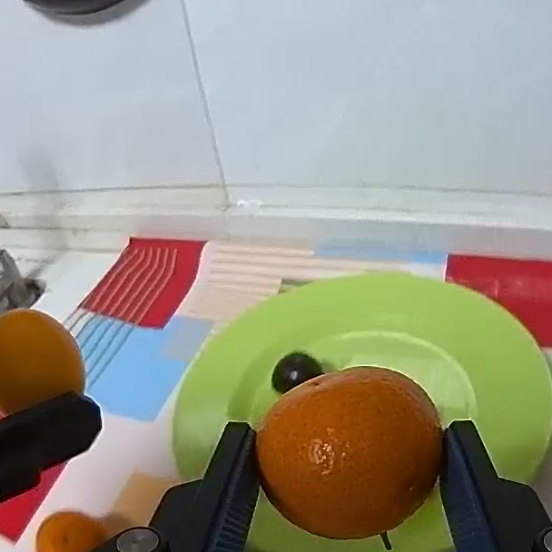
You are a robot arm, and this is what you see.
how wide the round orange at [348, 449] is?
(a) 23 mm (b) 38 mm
(b)
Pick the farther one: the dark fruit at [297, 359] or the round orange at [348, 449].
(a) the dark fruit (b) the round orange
(a)
